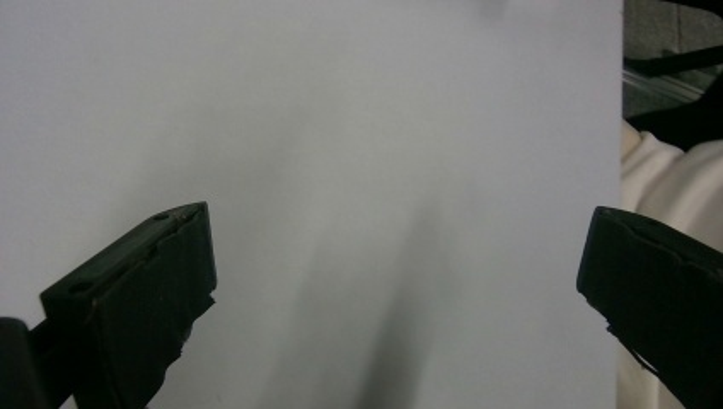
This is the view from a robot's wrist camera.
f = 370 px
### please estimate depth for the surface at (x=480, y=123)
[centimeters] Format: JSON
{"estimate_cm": 19.6}

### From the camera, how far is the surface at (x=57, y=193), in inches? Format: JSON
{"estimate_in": 5.7}

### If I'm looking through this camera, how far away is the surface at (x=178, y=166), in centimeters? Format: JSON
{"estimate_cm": 15.8}

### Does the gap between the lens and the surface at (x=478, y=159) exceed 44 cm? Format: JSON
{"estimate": false}

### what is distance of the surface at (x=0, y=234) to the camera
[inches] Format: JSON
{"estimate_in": 5.3}

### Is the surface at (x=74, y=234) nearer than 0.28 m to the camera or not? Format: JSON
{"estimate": true}

